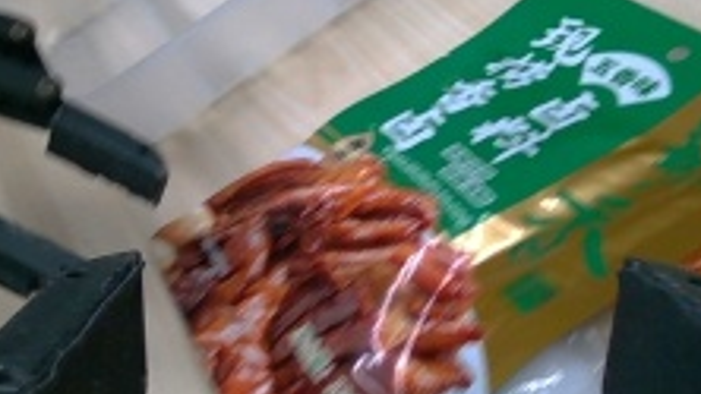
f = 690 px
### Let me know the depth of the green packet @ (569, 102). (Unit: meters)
The camera sees the green packet @ (569, 102) at a depth of 0.273 m.

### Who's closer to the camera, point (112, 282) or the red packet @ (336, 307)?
Looking at point (112, 282) and the red packet @ (336, 307), the camera sits closer to point (112, 282).

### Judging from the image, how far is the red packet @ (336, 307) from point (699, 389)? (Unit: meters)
A string stretched from the red packet @ (336, 307) to point (699, 389) would measure 0.155 m.

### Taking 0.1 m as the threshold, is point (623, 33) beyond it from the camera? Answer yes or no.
yes

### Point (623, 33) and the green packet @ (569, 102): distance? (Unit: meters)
A straight line from point (623, 33) to the green packet @ (569, 102) would be 0.042 m long.

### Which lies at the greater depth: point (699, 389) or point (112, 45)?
When point (699, 389) and point (112, 45) are compared by camera distance, the farther is point (112, 45).

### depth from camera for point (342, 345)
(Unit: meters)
By my estimate, point (342, 345) is 0.217 m from the camera.

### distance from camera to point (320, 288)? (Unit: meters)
Measured from the camera, point (320, 288) is 0.238 m away.

